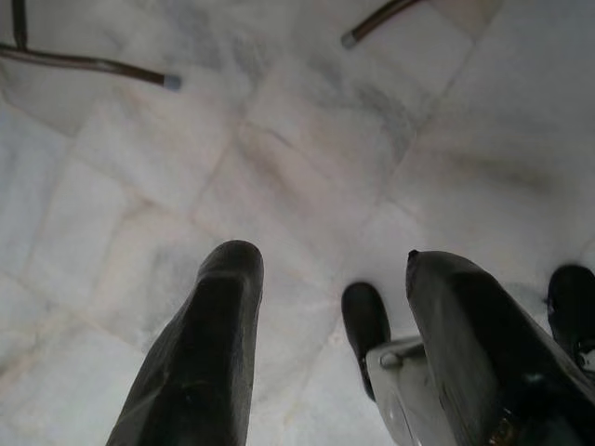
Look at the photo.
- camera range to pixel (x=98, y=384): 69.6 cm
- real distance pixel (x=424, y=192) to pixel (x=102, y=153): 61.1 cm
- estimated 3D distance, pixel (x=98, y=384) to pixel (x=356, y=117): 68.8 cm
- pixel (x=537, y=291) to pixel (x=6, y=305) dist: 98.0 cm
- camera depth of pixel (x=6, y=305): 72.5 cm
